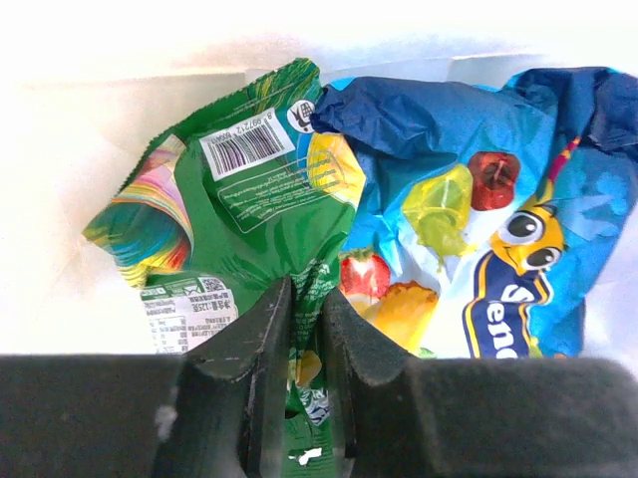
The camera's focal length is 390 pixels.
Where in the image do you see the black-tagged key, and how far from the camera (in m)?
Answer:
Not found
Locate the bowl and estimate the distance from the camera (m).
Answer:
Not in this picture
